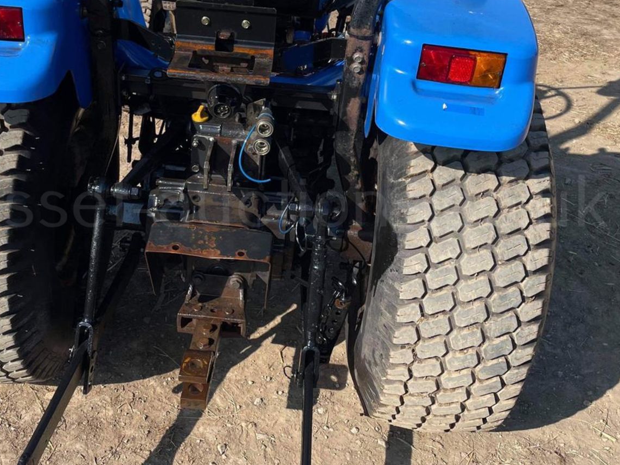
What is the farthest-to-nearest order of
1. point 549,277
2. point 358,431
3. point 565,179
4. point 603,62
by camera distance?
point 603,62, point 565,179, point 358,431, point 549,277

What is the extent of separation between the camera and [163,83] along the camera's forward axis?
2.56 meters

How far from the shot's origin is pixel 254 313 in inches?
131

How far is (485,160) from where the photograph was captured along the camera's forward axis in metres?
2.34

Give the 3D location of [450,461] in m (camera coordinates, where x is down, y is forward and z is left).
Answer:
(0.82, 2.83, -0.50)

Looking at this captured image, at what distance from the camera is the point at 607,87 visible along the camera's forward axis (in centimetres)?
575

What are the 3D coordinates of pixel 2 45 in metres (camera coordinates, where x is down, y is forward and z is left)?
(-0.54, 2.16, 0.89)

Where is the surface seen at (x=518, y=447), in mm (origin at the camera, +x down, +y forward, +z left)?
(787, 2920, -761)

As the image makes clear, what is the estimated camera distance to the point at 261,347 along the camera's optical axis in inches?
125

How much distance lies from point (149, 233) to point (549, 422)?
5.63 feet

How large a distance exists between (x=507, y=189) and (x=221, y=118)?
3.06 feet

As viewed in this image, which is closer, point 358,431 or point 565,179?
point 358,431

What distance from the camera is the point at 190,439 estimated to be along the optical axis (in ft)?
9.04

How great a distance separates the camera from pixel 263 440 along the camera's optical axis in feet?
9.15

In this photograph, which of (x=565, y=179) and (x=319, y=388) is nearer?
(x=319, y=388)

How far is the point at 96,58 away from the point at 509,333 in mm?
1543

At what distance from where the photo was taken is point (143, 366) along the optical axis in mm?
3001

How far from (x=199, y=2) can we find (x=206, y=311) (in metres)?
0.99

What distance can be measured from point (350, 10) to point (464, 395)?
1781mm

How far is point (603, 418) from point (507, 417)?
18.5 inches

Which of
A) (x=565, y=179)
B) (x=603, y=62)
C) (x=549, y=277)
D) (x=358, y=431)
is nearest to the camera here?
(x=549, y=277)

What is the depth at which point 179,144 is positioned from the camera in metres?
3.03

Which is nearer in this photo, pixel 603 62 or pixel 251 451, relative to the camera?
pixel 251 451
